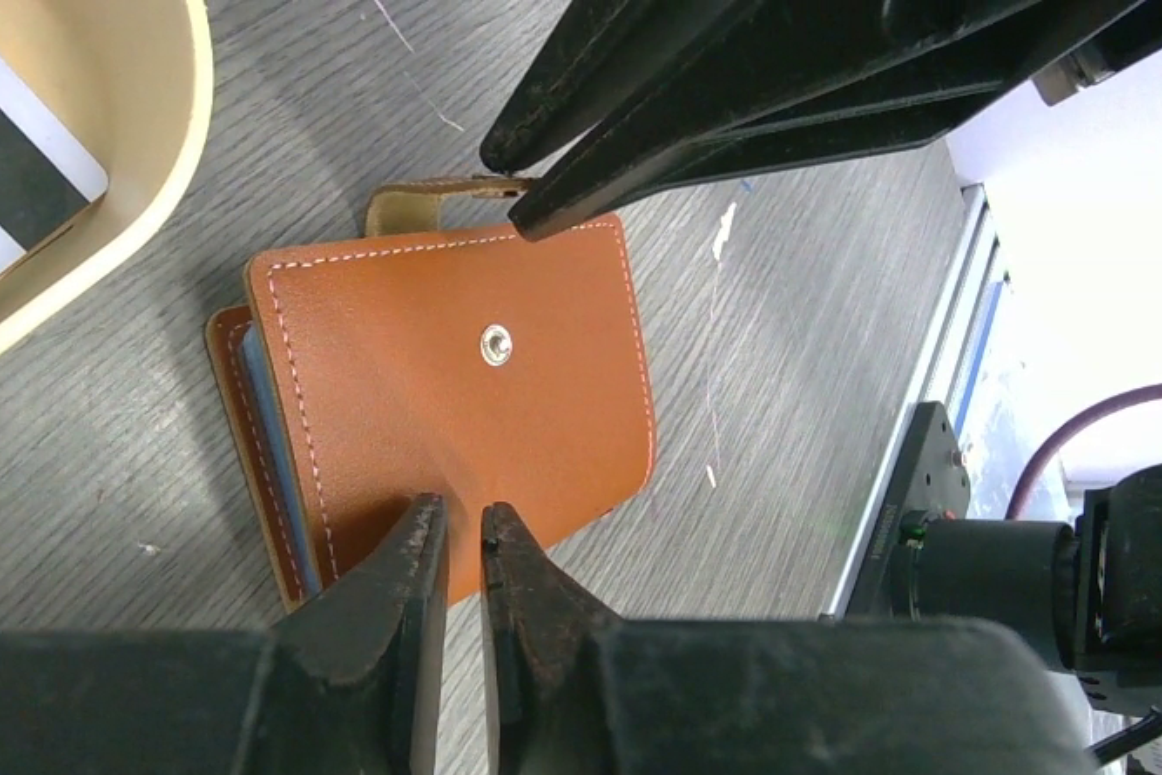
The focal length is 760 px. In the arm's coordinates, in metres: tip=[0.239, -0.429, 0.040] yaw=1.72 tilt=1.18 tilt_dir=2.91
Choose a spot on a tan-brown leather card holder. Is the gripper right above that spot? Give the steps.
Tan-brown leather card holder: at (448, 338)
Going straight down, the gripper lands at: (389, 515)
Offset right in the picture ≈ -0.004 m
Offset up in the picture ≈ 0.035 m
Picture right, in the arm's axes = (cos(yaw), sin(yaw)) = (cos(1.72), sin(1.72)) = (-0.149, 0.989)
Picture up, in the arm's axes = (-sin(yaw), cos(yaw)) = (-0.989, -0.149)
Move = offset right × picture right + offset up × picture up = -0.004 × (-0.149, 0.989) + 0.035 × (-0.989, -0.149) = (-0.034, -0.009) m
New position = tip + move = (0.239, -0.429) + (-0.034, -0.009) = (0.205, -0.438) m
Length of the move = √((-0.034)² + (-0.009)²) = 0.035 m
Lined up (within 0.02 m)? 0.035 ≥ 0.02, so no
